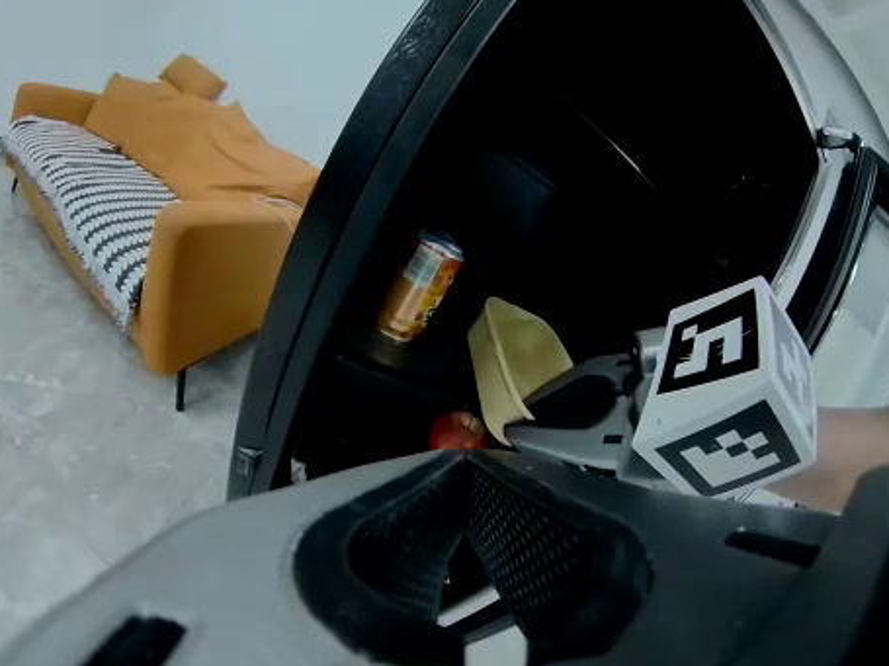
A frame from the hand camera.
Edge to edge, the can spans 4.9 centimeters.
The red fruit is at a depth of 35.3 centimeters.
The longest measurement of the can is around 11.8 centimeters.
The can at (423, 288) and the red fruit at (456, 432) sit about 19.3 centimeters from each other.
